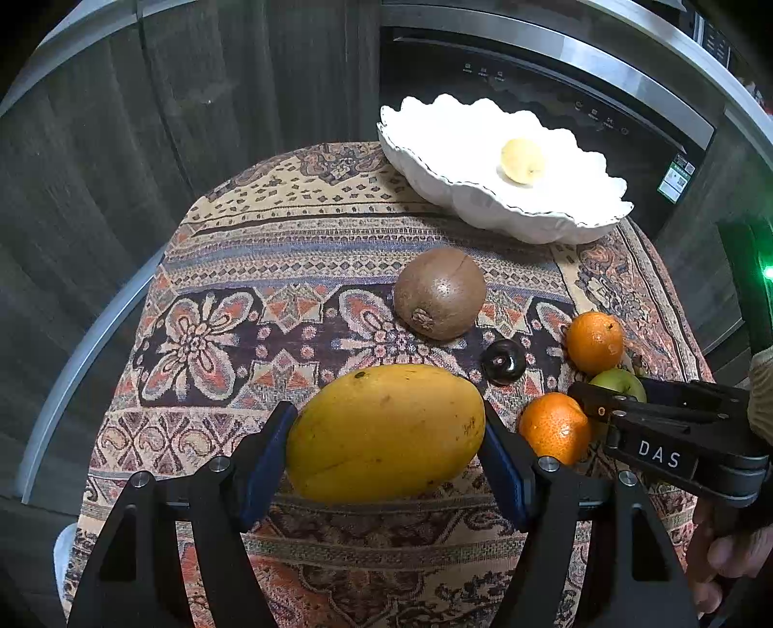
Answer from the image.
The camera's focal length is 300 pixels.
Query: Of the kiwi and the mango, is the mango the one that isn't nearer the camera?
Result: no
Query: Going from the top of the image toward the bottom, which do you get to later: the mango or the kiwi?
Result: the mango
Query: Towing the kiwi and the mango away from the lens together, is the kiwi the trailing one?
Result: no
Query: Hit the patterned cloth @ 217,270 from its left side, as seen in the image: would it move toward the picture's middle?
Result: yes
